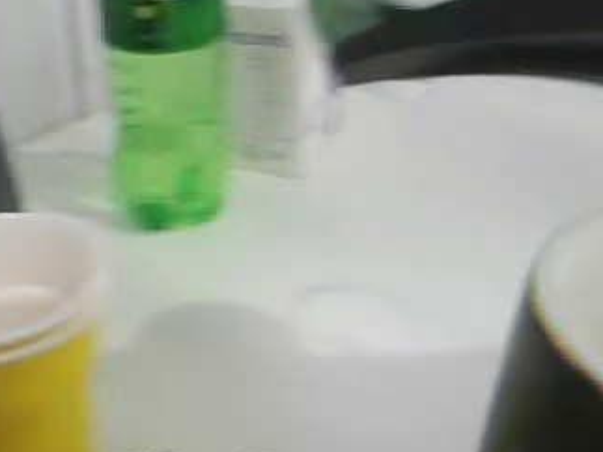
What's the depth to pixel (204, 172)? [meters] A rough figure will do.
0.47 m.
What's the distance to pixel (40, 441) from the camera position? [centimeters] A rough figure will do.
26 cm.
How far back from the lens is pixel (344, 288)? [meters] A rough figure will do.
0.43 m.
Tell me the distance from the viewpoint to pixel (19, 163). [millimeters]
543 mm.
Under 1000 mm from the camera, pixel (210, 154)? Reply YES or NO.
YES.
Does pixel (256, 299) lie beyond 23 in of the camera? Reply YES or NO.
NO.
